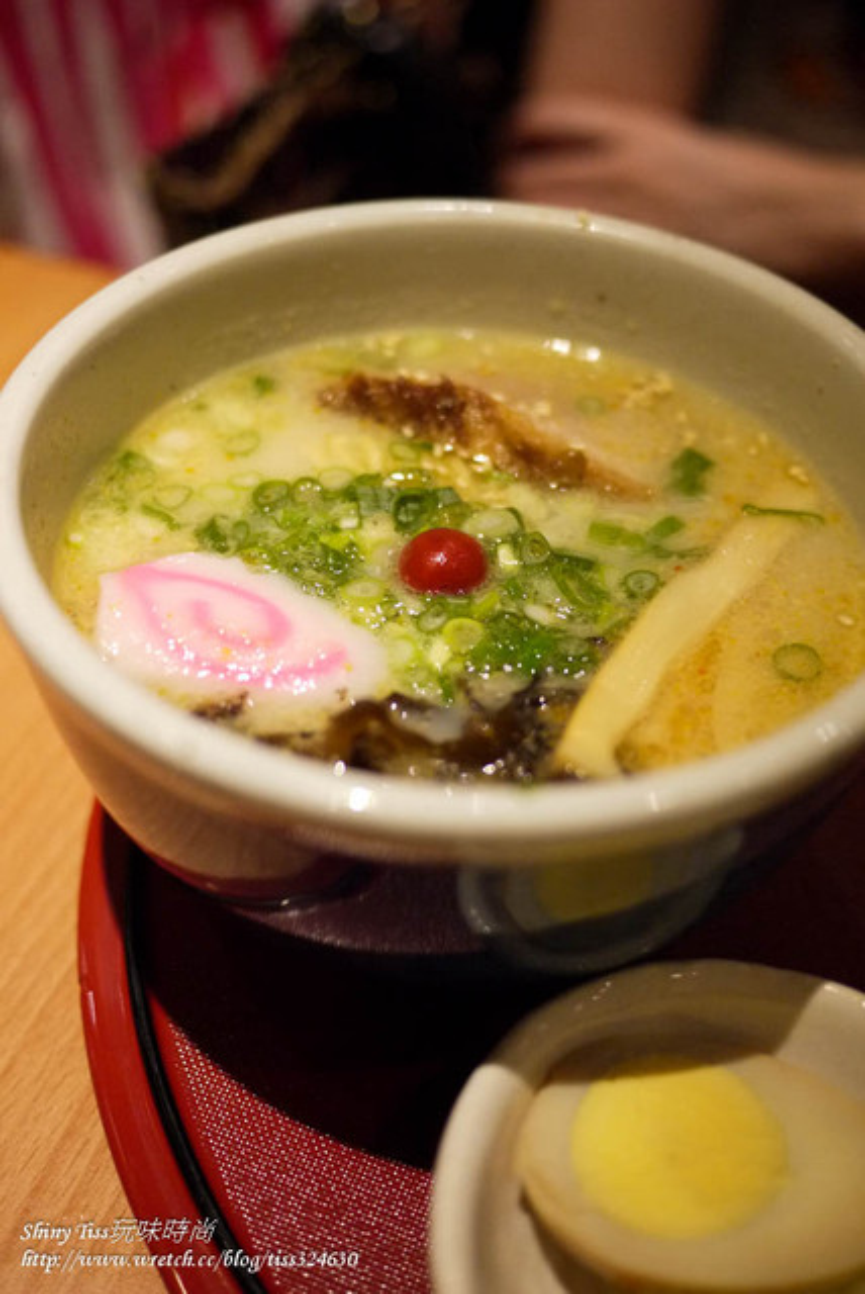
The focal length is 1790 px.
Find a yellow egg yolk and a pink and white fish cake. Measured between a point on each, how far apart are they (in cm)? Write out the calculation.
Yellow egg yolk: at (678, 1147), depth ≈ 26.2 cm
Pink and white fish cake: at (231, 635), depth ≈ 30.9 cm
Difference in the image plane ≈ 10.3 cm
Depth difference = 30.9 - 26.2 = 4.7 cm
Distance = sqrt(difference in the image plane^2 + depth difference^2) = sqrt(10.3^2 + 4.7^2) = 11.3 cm
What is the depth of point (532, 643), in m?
0.31
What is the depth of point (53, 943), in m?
0.32
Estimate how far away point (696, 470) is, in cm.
36.1
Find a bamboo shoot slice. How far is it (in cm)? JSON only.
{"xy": [667, 641], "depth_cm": 31.2}
